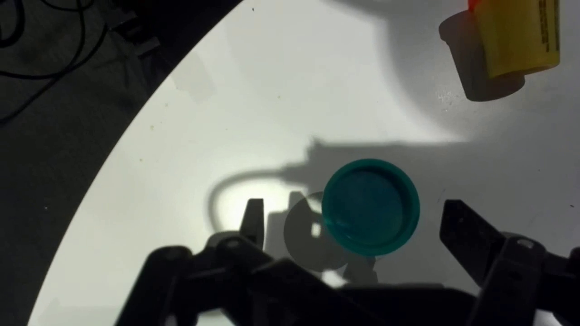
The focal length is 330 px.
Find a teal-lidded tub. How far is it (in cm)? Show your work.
Position in the image: (370, 207)
Endpoints: (335, 172), (406, 242)
Size in the image = √((406 − 335)² + (242 − 172)²) = 100 px
Physical size ≈ 5.2 cm
Depth = focal length × physical size ÷ size in the image = 330 × 5.2 ÷ 100 = 17.2 cm
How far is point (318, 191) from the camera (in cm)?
23.3
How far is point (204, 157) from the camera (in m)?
0.24
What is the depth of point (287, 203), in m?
0.23
